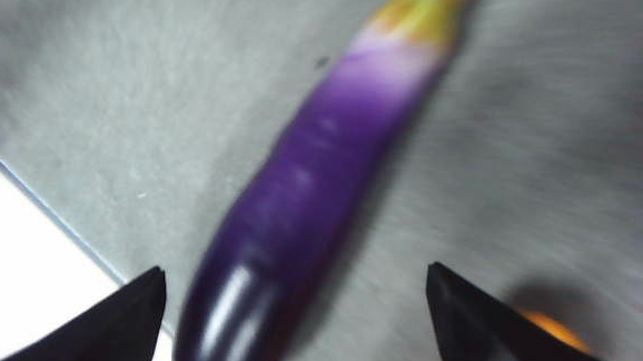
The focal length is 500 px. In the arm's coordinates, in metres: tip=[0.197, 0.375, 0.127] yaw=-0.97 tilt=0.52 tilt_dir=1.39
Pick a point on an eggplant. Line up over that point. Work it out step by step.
Eggplant: pixel (309, 197)
Where the gripper would land: (382, 228)
Gap right in the picture ≈ -0.019 m
Gap up in the picture ≈ 0.016 m
Picture right, in the arm's axes = (cos(yaw), sin(yaw)) = (cos(-0.97), sin(-0.97)) = (0.565, -0.825)
Picture up, in the arm's axes = (-sin(yaw), cos(yaw)) = (0.825, 0.565)
Move = gap right × picture right + gap up × picture up = -0.019 × (0.565, -0.825) + 0.016 × (0.825, 0.565) = (0.002, 0.025) m
Target = tip + move = (0.197, 0.375) + (0.002, 0.025) = (0.199, 0.400) m
Length of the move = √(0.002² + 0.025²) = 0.025 m
Lined up already (within 0.02 m)? 0.025 ≥ 0.02, so no
